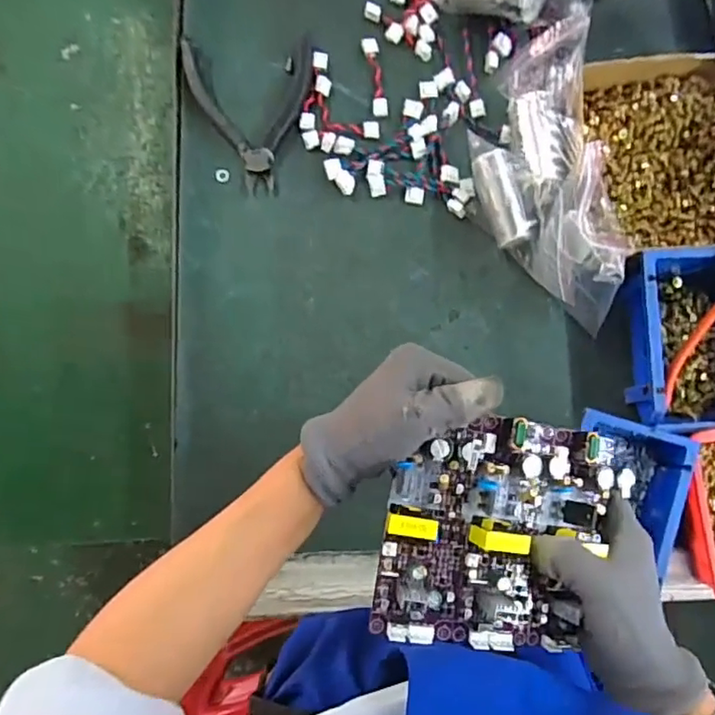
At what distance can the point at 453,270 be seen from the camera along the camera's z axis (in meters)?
0.560

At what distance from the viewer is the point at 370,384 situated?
36.9 cm

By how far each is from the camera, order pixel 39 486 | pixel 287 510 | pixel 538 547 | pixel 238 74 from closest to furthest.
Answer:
pixel 538 547, pixel 287 510, pixel 238 74, pixel 39 486

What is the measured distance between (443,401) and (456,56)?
1.344 feet

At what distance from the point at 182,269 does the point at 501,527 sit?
1.287 ft

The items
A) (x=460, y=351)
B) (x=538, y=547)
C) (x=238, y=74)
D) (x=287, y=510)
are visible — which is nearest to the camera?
(x=538, y=547)

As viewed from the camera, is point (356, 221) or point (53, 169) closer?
point (356, 221)

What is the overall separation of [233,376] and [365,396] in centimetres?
23.8

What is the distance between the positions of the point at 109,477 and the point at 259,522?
0.340m

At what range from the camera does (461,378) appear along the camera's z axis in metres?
0.356

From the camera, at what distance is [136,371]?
647 millimetres

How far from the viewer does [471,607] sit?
1.124 feet

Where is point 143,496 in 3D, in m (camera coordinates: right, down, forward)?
(-0.219, 0.150, 0.638)

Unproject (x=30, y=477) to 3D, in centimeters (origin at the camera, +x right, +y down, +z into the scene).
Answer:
(-35.1, 13.7, 68.7)

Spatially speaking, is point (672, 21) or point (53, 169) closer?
point (672, 21)

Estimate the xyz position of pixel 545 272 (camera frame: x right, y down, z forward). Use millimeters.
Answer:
(172, -75, 509)

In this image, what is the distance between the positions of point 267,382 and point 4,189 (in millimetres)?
364

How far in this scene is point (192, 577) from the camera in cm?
35.2

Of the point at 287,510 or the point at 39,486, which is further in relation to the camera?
the point at 39,486

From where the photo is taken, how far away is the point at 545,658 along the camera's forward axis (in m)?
0.337

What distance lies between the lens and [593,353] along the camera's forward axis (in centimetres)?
53.2

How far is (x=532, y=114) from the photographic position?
0.517m

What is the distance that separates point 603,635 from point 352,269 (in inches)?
15.22
